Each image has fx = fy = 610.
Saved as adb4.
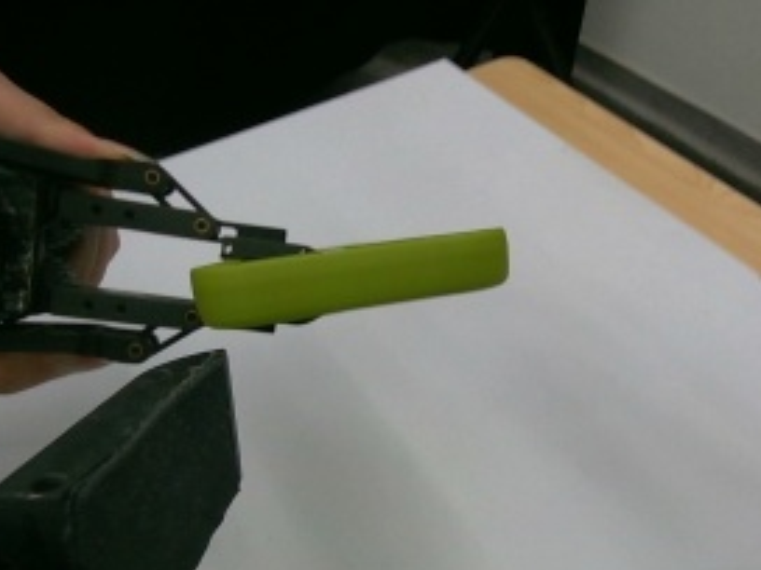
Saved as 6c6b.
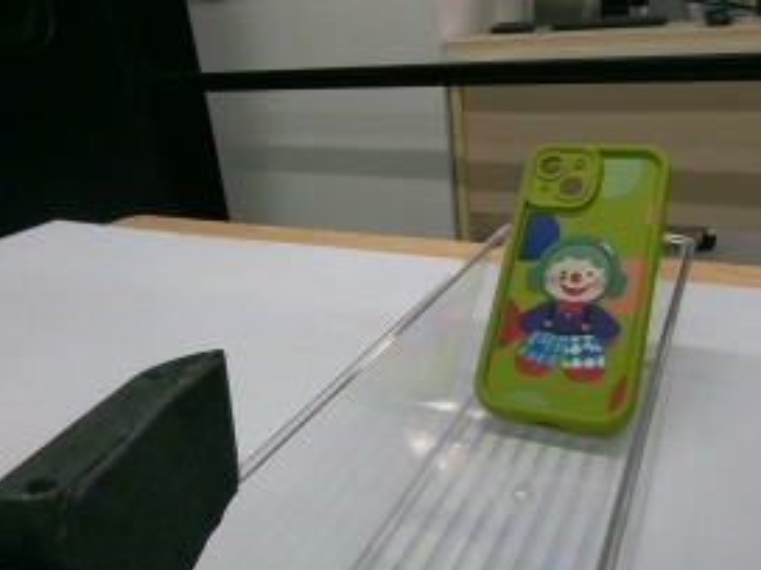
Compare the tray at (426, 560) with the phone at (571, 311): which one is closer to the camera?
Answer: The tray
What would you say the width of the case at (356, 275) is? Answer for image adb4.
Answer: 14 millimeters
